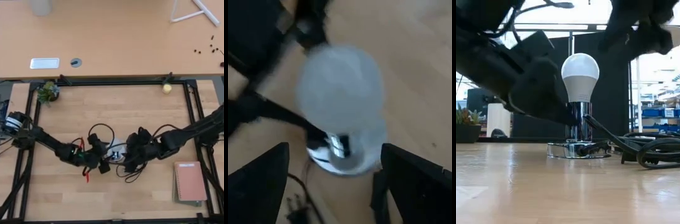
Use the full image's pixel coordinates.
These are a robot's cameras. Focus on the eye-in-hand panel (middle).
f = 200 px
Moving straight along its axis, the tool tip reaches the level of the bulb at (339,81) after 1.8cm.
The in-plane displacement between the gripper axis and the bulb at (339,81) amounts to 0.1cm right and 3.2cm up.
